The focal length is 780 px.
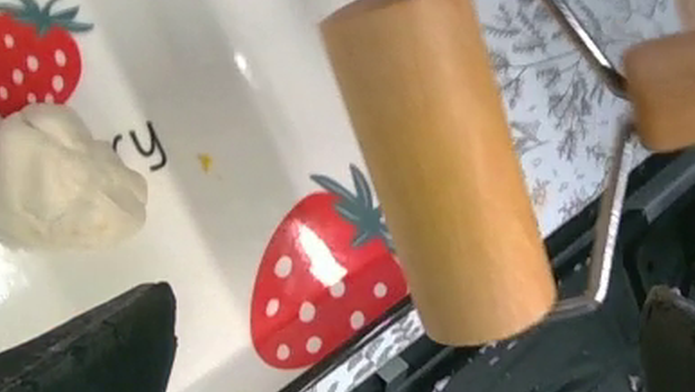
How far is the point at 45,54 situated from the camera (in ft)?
0.83

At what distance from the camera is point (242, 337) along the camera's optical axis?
11.29 inches

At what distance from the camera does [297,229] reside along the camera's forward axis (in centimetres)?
30.2

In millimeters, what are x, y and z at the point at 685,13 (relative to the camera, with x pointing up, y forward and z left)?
(115, 470, -212)

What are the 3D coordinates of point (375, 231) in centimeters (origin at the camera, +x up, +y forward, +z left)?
(-1.5, 32.4, -1.2)

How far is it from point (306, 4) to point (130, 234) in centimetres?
12.2

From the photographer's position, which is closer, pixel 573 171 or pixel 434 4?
pixel 434 4

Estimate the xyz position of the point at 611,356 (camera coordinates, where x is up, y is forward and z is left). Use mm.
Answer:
(-87, 408, -143)

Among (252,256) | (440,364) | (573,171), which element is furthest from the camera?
(573,171)

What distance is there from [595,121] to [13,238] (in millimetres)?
296

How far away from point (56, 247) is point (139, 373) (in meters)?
0.12

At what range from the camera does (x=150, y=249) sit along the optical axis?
0.882 feet

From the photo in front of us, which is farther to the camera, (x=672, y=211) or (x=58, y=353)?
(x=672, y=211)

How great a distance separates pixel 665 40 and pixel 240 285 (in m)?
0.17

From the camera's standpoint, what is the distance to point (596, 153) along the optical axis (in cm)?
41.4

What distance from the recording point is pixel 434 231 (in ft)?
0.65

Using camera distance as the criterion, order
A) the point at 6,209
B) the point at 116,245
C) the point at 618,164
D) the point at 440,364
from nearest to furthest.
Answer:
the point at 618,164, the point at 6,209, the point at 116,245, the point at 440,364

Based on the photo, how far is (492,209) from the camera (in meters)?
0.19

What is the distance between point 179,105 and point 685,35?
6.70 inches

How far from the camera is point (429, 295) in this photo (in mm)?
206

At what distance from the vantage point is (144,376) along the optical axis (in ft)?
0.44

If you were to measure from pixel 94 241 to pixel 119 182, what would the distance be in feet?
0.06
